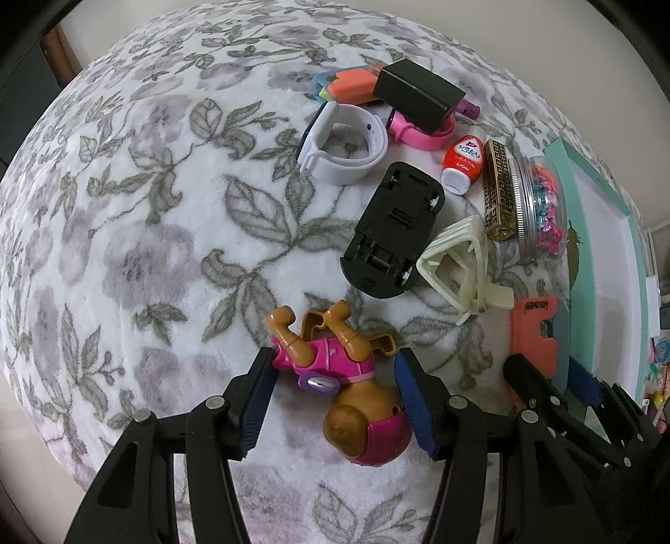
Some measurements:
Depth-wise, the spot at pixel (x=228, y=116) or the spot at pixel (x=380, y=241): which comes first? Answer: The spot at pixel (x=380, y=241)
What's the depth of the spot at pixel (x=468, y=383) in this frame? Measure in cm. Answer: 12.8 cm
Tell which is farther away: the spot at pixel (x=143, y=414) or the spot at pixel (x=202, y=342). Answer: The spot at pixel (x=202, y=342)
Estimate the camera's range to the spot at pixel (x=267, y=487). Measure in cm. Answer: 10.5 cm
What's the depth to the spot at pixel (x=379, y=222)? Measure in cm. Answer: 11.7 cm
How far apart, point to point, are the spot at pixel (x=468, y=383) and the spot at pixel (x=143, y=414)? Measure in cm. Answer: 15.9 cm
